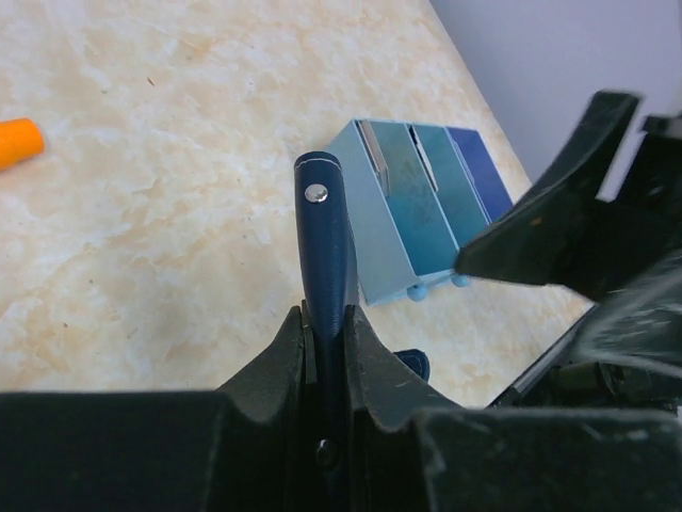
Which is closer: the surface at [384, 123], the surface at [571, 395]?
the surface at [384, 123]
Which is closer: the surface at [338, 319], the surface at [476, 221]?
the surface at [338, 319]
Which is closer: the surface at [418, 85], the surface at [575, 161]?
the surface at [575, 161]
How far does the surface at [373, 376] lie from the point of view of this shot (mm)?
approx. 88 mm
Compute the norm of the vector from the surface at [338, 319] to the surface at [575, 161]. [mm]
approx. 160 mm
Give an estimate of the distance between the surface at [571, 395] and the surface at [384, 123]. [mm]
approx. 380 mm
